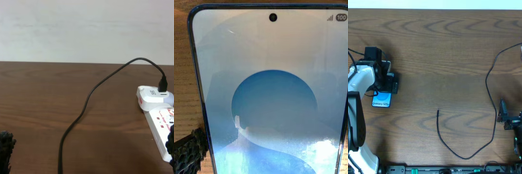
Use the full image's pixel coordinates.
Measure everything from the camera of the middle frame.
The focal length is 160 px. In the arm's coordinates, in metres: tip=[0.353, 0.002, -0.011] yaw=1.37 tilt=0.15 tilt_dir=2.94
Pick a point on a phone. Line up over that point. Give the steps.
Phone: pixel (275, 96)
Going straight down, the gripper lands at: (280, 142)
Offset right in the picture ≈ -0.002 m
Offset up in the picture ≈ 0.031 m
Picture right, in the arm's axes = (cos(yaw), sin(yaw)) = (cos(1.37), sin(1.37)) = (0.199, 0.980)
Picture up, in the arm's axes = (-sin(yaw), cos(yaw)) = (-0.980, 0.199)
Move = offset right · picture right + offset up · picture up = -0.002 · (0.199, 0.980) + 0.031 · (-0.980, 0.199) = (-0.031, 0.004) m
New position = tip + move = (0.353, 0.002) + (-0.031, 0.004) = (0.322, 0.006) m
Length of the move = √((-0.031)² + 0.004²) = 0.031 m
Lined up before moving (within 0.02 m)? 0.031 ≥ 0.02, so no
